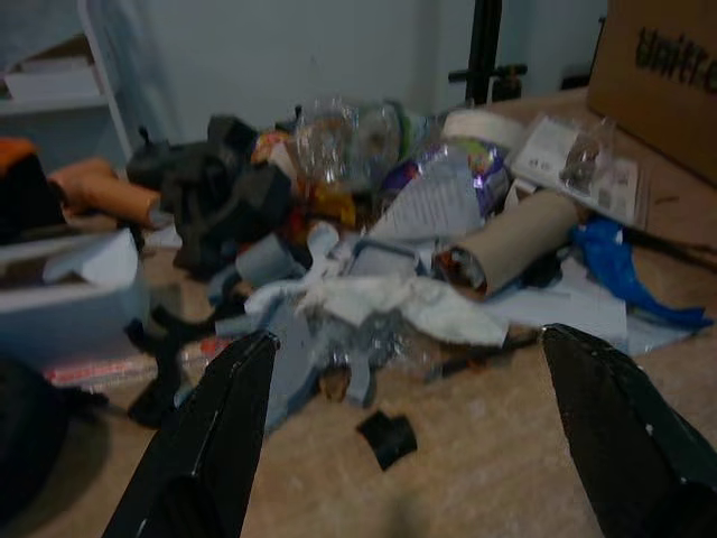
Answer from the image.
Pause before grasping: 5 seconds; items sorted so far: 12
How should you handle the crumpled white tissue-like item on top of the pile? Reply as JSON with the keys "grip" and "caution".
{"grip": "pinch a raised fold gently and lift slowly", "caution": "it looks thin and may tear or drag nearby items along"}
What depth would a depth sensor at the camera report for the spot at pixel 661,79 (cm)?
approximately 46.0 centimetres
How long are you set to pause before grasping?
5 seconds
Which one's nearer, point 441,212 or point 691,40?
point 441,212
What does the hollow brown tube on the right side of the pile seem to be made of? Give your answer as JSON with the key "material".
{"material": "cardboard"}
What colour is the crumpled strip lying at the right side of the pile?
Bright blue
